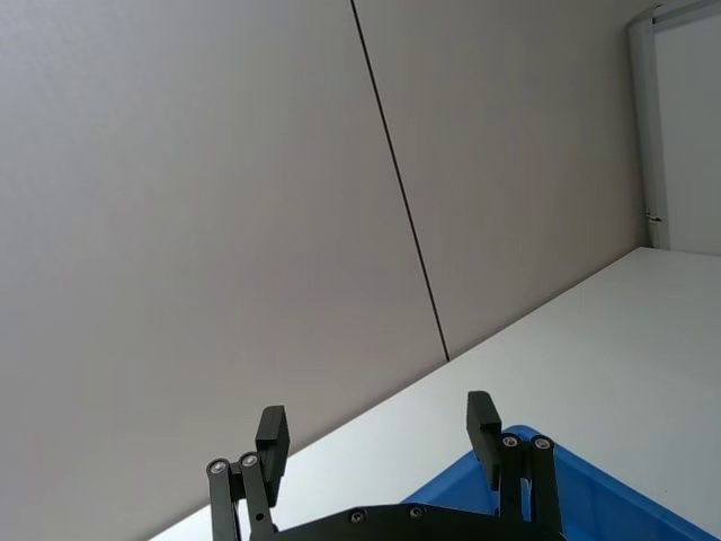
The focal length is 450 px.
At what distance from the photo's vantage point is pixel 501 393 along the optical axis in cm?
50.8

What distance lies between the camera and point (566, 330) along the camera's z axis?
588mm

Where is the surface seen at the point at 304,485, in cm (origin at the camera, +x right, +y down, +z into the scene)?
(-6.0, 22.9, 45.7)

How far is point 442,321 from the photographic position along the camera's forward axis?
0.595 meters

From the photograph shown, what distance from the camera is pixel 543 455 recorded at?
14.7cm

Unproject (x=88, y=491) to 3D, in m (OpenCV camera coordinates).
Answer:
(-0.260, 0.217, 0.417)

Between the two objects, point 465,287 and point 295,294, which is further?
point 465,287

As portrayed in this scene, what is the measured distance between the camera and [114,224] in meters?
0.402

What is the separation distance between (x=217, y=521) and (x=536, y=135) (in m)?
0.619

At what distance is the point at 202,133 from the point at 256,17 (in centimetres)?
12.7

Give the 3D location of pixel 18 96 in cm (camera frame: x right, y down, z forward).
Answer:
(-28.0, -13.7, 35.9)

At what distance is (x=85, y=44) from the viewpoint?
1.227 ft

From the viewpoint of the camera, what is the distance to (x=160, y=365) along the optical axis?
0.436 m

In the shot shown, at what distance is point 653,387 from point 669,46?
18.79 inches

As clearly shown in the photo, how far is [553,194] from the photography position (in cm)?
65.1

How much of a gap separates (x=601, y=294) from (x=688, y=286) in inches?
4.29

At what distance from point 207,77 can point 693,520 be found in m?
0.542

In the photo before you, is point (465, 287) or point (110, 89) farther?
point (465, 287)

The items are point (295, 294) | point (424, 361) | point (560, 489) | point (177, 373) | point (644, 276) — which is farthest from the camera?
point (644, 276)

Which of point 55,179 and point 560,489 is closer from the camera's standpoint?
point 560,489

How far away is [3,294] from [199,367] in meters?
0.179

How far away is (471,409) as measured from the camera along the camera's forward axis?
0.169 metres

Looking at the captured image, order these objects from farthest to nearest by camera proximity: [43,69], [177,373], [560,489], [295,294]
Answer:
[295,294], [177,373], [43,69], [560,489]
